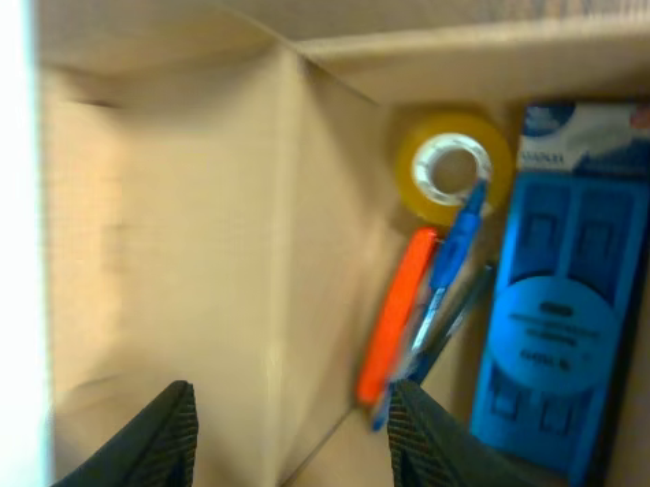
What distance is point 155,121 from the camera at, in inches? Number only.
8.6
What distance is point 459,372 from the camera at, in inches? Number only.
9.9
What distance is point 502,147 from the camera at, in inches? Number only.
8.4
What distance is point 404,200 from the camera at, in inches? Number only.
9.3
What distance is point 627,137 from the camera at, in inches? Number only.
7.6
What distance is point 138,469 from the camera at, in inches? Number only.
2.4
